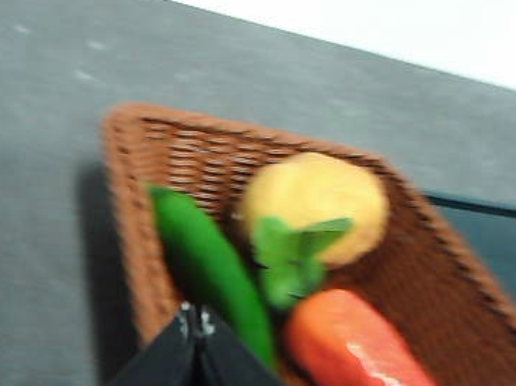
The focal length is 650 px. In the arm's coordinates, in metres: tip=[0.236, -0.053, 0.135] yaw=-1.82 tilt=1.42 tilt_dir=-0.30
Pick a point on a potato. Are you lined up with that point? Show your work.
Potato: at (317, 198)
Going straight down, the gripper lands: below the image
Offset right in the image ≈ 0.081 m
Offset up in the image ≈ 0.195 m
Image right, in the arm's axes = (cos(yaw), sin(yaw)) = (cos(-1.82), sin(-1.82)) = (-0.247, -0.969)
Image up, in the arm's axes = (-sin(yaw), cos(yaw)) = (0.969, -0.247)
Move = offset right · image right + offset up · image up = 0.081 · (-0.247, -0.969) + 0.195 · (0.969, -0.247) = (0.169, -0.127) m
Target = tip + move = (0.236, -0.053) + (0.169, -0.127) = (0.405, -0.180) m
Length of the move = √(0.169² + (-0.127)²) = 0.211 m
Lined up (within 0.02 m)? 0.211 ≥ 0.02, so no
